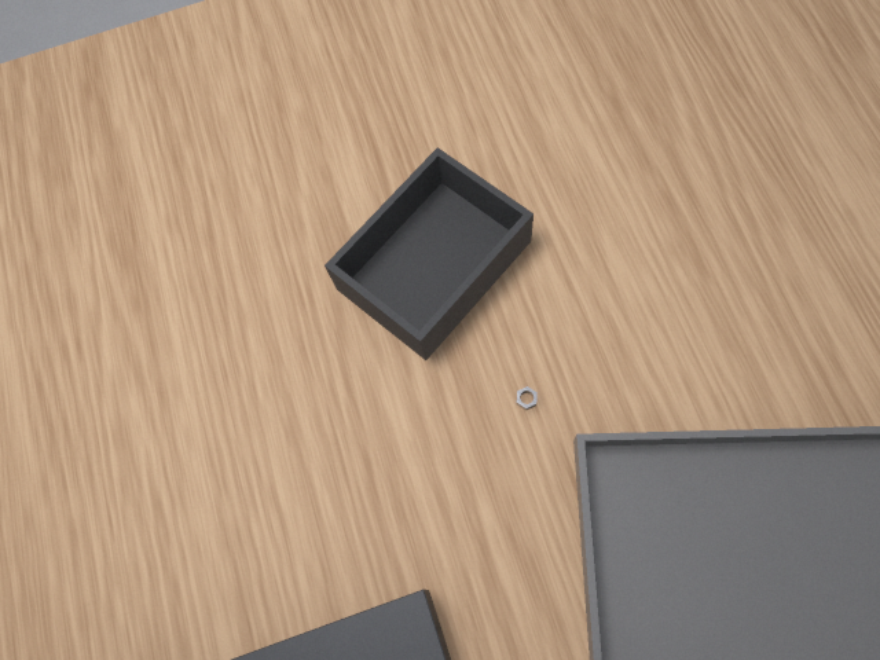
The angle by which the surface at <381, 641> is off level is 0°.
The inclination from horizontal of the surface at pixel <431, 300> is 0°.
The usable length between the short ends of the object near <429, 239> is 0.078 m.
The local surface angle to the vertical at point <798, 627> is 90°.
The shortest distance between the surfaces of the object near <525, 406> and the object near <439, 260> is 0.046 m.
